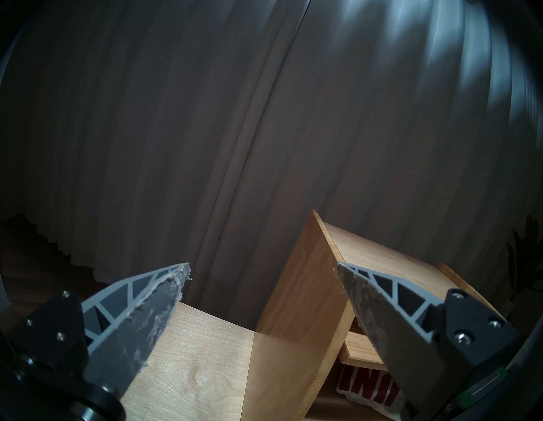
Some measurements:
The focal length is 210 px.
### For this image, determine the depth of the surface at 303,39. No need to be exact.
About 33 inches

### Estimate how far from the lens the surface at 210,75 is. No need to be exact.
About 36 inches

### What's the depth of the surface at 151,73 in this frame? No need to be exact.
About 36 inches

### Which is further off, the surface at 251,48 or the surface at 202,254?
The surface at 202,254

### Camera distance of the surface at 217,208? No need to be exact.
About 41 inches

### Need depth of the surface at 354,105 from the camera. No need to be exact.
About 36 inches

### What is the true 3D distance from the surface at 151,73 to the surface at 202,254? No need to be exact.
About 38 inches

